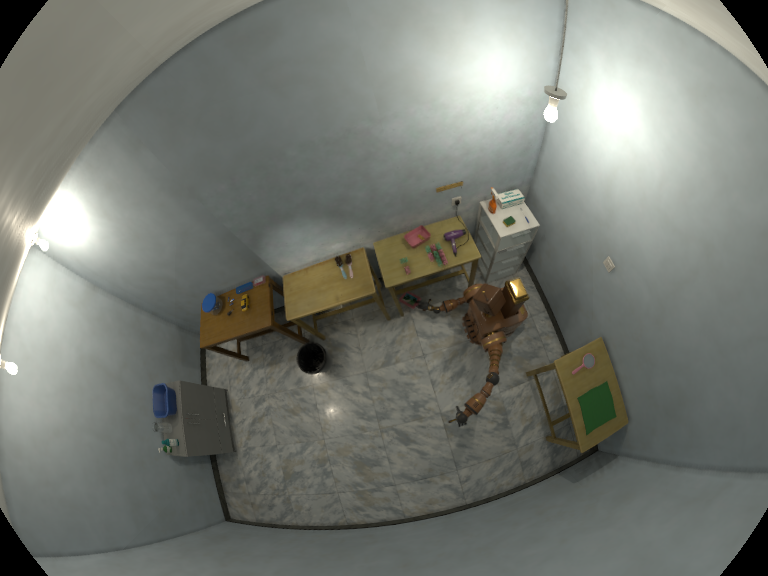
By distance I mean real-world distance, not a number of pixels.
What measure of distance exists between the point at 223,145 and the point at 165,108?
410 mm

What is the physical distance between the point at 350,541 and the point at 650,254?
3.025 meters

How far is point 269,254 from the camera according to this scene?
2.042 meters

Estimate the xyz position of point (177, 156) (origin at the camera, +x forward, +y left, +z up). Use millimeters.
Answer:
(1037, 1144, 729)

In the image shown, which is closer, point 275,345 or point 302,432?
point 302,432

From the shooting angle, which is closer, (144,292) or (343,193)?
(343,193)

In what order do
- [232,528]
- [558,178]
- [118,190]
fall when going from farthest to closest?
[232,528] → [558,178] → [118,190]

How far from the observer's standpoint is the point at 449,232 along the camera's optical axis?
2.069 m

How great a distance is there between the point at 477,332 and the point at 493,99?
5.727 ft

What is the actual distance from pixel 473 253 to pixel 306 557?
2.867 m

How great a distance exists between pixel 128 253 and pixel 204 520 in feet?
9.663

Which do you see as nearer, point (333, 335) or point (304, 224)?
point (304, 224)

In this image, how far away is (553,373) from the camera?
2.173m

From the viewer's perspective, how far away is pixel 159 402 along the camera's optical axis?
76.29 inches

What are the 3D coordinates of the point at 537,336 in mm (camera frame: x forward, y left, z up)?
(2358, -1550, -490)

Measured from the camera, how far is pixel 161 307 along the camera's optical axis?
226.3cm

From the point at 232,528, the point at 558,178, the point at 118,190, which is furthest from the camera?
the point at 232,528

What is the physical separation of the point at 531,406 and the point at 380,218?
86.80 inches

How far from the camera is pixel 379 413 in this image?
2.390 metres

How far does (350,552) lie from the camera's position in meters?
1.354

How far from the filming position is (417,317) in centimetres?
271.1

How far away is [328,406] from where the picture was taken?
250.8 cm

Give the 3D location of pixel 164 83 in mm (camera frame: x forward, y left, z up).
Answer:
(667, 1021, 952)
